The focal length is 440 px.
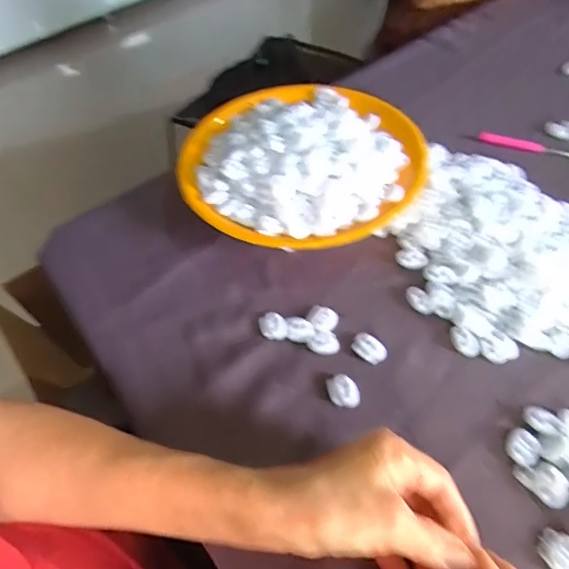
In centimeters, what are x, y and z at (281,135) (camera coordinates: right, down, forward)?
(-0.3, -14.5, 43.0)

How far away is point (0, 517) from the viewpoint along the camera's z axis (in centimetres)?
25.6

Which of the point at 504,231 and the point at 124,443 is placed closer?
the point at 124,443

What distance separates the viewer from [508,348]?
342 millimetres

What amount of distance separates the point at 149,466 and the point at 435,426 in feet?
0.648

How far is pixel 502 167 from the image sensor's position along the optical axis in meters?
0.462

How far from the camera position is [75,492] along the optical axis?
0.250 metres

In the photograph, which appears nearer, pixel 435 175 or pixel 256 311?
pixel 256 311

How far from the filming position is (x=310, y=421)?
32.4 cm

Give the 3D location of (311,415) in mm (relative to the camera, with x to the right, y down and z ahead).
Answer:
(20, 97, 327)

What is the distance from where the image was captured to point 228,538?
0.239 m

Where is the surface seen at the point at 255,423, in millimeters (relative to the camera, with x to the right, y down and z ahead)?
(-21, 103, 325)

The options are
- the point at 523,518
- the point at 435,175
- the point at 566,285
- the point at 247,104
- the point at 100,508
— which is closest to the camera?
the point at 100,508

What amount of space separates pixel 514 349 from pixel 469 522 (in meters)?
0.142

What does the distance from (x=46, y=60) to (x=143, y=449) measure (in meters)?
2.206

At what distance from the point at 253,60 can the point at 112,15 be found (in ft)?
5.186

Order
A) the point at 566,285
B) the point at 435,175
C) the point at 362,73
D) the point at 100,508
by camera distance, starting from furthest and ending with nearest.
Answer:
1. the point at 362,73
2. the point at 435,175
3. the point at 566,285
4. the point at 100,508

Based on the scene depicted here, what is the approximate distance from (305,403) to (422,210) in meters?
0.220

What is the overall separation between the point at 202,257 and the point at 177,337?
0.090 m

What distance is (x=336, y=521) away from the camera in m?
0.220

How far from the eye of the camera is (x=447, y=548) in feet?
0.784

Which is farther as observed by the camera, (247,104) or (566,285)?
(247,104)

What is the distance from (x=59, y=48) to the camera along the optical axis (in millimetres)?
1896
